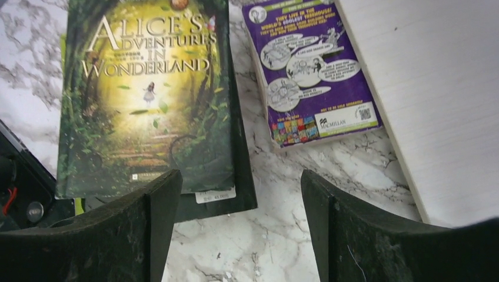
Prompt: Please report the distance between the fingertips and the purple book near (314, 89). (Unit: mm)
Response: approximately 197 mm

Prompt: What is the distance that the fingertips are from the floral book near (151, 121)? (Unit: mm)
Response: approximately 111 mm

